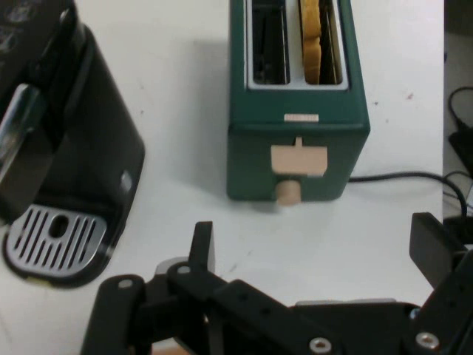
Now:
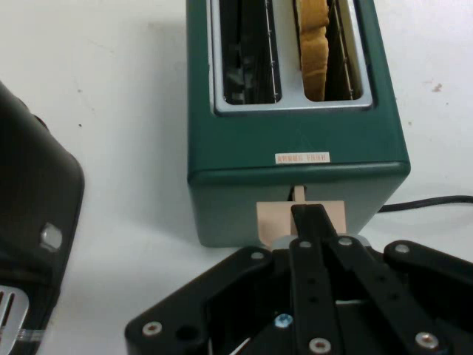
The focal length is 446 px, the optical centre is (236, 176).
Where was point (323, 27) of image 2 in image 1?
[318, 37]
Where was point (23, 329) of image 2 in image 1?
[102, 244]
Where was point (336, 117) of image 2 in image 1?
[324, 95]
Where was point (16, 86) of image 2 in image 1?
hidden
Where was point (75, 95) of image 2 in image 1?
[138, 90]
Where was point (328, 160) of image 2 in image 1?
[317, 120]
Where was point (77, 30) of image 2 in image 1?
[140, 45]
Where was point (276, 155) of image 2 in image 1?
[285, 114]
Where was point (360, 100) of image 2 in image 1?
[340, 85]
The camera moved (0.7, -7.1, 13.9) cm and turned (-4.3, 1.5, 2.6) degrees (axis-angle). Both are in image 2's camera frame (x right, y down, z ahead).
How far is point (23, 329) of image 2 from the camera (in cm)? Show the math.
Same point in image 1: (102, 244)
Lens distortion: small
With the camera's turn undone = (102, 244) rotated by (4.3, -1.5, -2.6) degrees = (93, 217)
Parallax in y = 217 − 329 = -112 px
Pixels from centre = 217 − 176 = 41 px
Depth = (focal length × move down − pixels from centre × move ahead) ÷ parallax = (446 × (-7.1) − 41 × 13.9) ÷ (-112) = (-3166.6 − 569.9) ÷ (-112) = -3736.5 ÷ (-112) = 33.4 cm
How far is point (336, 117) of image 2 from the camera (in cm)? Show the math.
Same point in image 1: (324, 95)
Lens distortion: small
With the camera's turn undone = (324, 95) rotated by (4.3, -1.5, -2.6) degrees = (309, 57)
Parallax in y = 57 − 117 = -60 px
Pixels from centre = 57 − 176 = -119 px
Depth = (focal length × move down − pixels from centre × move ahead) ÷ parallax = (446 × (-7.1) − (-119) × 13.9) ÷ (-60) = (-3166.6 − (-1654.1)) ÷ (-60) = -1512.5 ÷ (-60) = 25.2 cm
